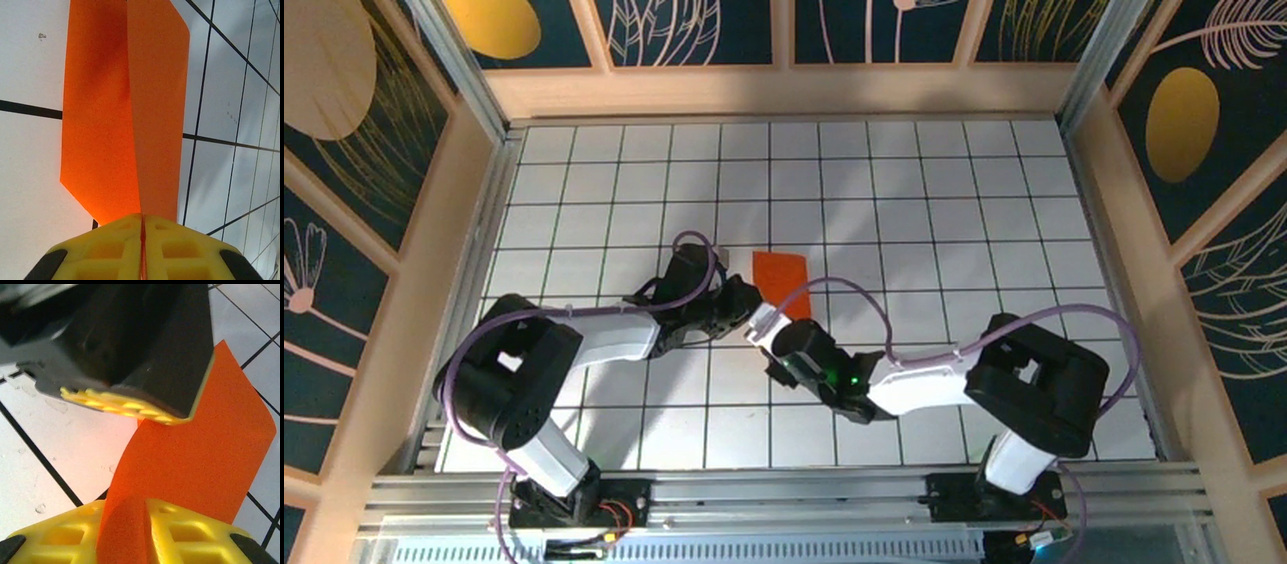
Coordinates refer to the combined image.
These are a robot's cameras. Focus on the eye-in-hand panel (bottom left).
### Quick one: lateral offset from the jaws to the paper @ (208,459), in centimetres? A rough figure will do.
6 centimetres to the right

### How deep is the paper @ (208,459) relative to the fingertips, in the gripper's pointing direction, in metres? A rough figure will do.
0.07 metres

